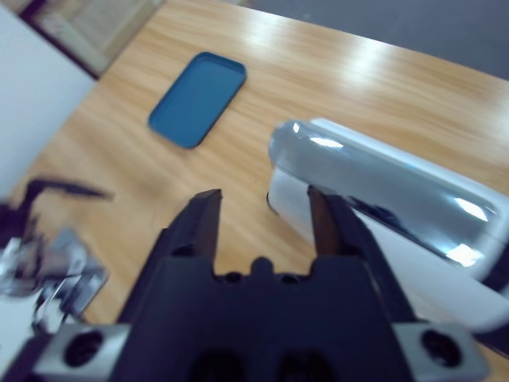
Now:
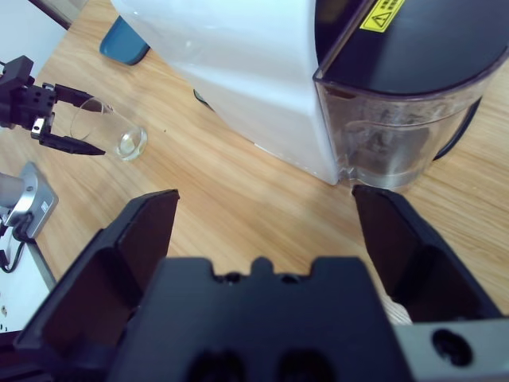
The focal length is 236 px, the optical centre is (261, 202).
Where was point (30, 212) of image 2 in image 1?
[78, 285]
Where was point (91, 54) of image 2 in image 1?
[134, 122]
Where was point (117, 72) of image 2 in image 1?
[169, 150]
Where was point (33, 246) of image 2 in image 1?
[80, 320]
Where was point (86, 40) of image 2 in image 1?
[127, 104]
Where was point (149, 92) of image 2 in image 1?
[209, 180]
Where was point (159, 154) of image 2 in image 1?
[224, 247]
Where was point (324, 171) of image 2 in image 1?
hidden
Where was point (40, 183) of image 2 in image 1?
[88, 257]
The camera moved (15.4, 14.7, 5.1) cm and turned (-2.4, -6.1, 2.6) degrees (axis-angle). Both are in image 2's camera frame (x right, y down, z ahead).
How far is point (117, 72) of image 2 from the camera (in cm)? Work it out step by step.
In image 1: (169, 150)
Lens distortion: small
With the camera's turn undone = (169, 150) rotated by (2.4, 6.1, -2.6) degrees = (194, 145)
Shift in x = 194 − 117 = 77 px
Pixels from centre = 194 − 261 = -67 px
Depth = (focal length × move right − pixels from centre × move ahead) ÷ shift = (236 × 15.4 − (-67) × 5.1) ÷ 77 = (3634.4 − (-341.7)) ÷ 77 = 3976.1 ÷ 77 = 51.6 cm
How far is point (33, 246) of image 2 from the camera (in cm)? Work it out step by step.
In image 1: (80, 320)
Lens distortion: too large to triangulate
Estimated depth ≈ 46.7 cm
